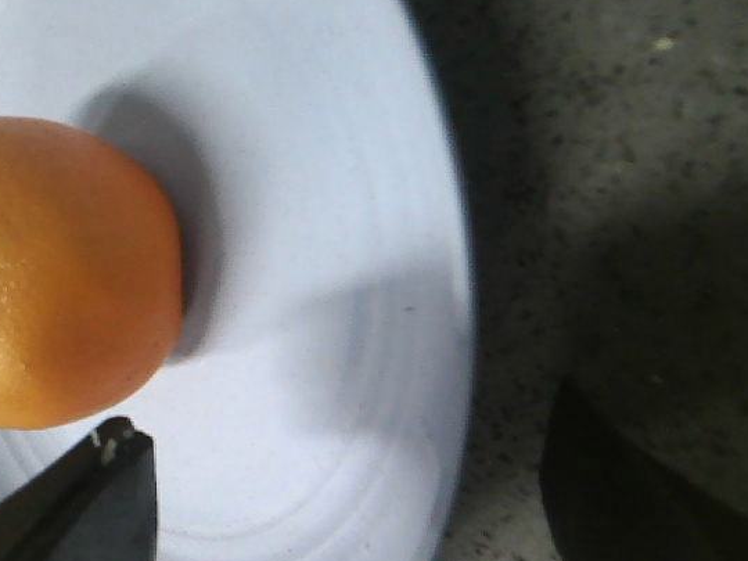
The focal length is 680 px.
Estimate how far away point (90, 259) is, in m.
0.141
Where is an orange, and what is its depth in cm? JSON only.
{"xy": [36, 305], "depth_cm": 13.5}
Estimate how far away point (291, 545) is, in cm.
16.6
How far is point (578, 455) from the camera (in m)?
0.099
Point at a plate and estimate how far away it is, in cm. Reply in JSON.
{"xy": [268, 85], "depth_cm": 16.1}
